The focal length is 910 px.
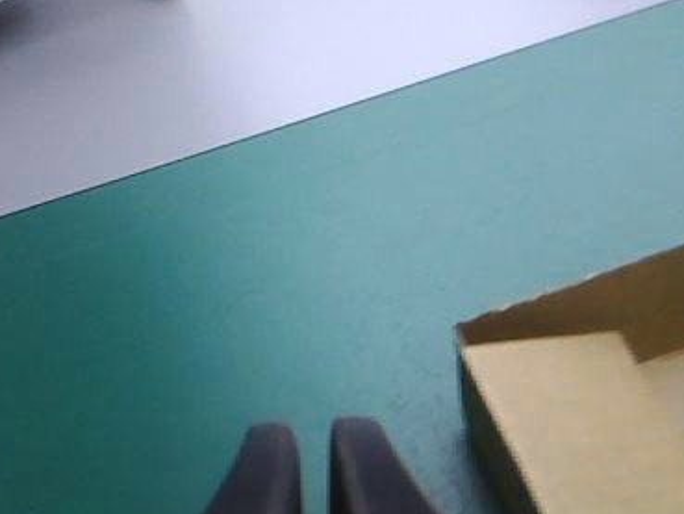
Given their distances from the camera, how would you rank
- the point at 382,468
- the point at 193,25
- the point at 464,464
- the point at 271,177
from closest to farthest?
the point at 382,468 < the point at 464,464 < the point at 271,177 < the point at 193,25

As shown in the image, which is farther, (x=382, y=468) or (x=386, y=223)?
(x=386, y=223)

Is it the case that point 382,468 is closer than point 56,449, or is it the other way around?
point 382,468

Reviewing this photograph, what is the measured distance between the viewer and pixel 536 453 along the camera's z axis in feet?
1.364

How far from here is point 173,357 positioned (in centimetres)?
59.8

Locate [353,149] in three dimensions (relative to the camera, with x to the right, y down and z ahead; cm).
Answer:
(0.8, -8.0, 67.7)

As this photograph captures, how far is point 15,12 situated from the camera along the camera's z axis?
6.676 ft

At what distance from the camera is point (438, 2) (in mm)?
1889

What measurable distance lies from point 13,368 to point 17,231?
0.381 ft

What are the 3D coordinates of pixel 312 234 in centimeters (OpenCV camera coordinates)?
(-2.1, -1.6, 63.9)

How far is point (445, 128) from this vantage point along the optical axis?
67.7 centimetres

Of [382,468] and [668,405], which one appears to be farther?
[668,405]

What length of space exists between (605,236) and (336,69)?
1.273 m

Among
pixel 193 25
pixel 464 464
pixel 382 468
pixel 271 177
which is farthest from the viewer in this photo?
pixel 193 25

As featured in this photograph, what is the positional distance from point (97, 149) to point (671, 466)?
151.2 cm

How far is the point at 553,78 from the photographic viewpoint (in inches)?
27.22

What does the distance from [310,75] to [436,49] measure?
253 millimetres

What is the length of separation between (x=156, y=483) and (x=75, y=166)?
4.301 ft

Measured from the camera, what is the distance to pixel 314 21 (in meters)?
1.901

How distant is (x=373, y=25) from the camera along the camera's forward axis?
1873mm

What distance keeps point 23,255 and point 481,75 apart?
36.7 centimetres

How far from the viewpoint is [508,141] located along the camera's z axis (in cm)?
66.3

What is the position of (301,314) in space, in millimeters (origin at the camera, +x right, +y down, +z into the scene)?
(-27, 38, 605)
